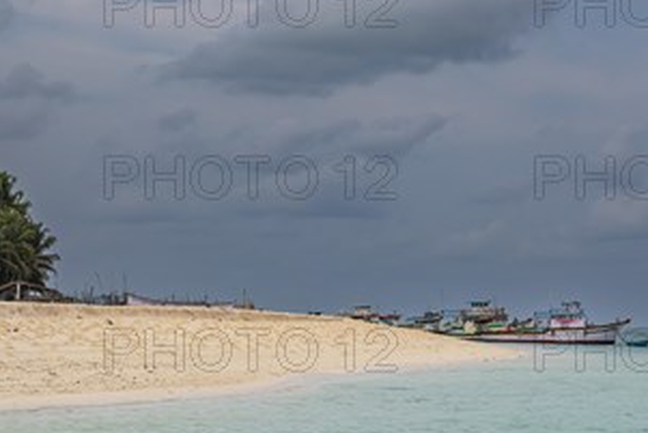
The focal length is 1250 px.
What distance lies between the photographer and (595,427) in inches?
1685

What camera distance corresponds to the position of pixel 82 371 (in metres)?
48.9

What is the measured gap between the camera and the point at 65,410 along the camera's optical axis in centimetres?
3822

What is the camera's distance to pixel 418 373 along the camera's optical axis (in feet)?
249

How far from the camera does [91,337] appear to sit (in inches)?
2363

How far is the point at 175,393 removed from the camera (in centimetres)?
4580

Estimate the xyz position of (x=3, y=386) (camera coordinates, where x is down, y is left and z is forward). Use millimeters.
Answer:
(5670, 10691, 41612)

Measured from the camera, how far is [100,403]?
40507 millimetres

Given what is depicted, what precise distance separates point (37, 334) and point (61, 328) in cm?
349

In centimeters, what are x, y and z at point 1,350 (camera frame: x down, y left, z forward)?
(544, 1316, 5091)

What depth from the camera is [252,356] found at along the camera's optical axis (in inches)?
2777

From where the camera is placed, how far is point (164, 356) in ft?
201

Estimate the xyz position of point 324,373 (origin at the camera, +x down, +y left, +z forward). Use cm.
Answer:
(858, 0, 6831)
